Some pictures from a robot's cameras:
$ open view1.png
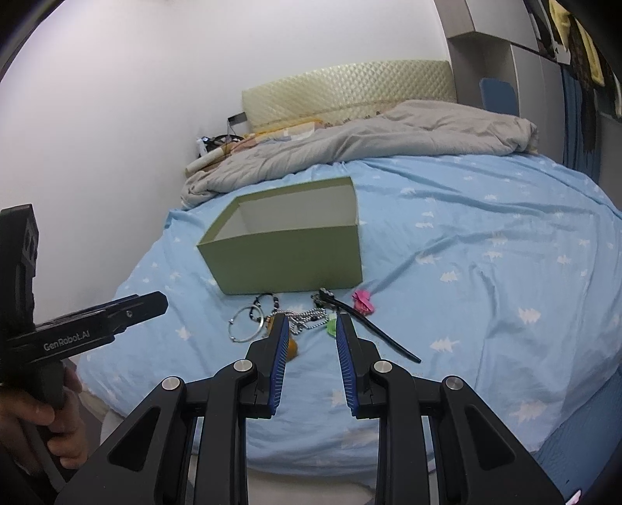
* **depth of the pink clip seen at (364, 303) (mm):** 307
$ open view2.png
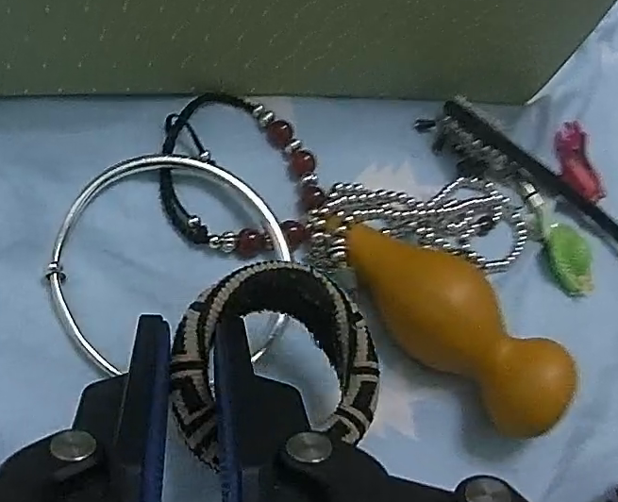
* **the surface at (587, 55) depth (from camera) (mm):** 290
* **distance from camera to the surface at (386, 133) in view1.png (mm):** 764
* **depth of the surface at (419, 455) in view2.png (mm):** 149
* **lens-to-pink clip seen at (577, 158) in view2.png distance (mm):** 223
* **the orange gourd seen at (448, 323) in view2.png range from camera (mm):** 147
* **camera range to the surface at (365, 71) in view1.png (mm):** 1388
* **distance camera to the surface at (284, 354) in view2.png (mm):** 150
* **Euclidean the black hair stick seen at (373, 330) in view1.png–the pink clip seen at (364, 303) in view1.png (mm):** 44
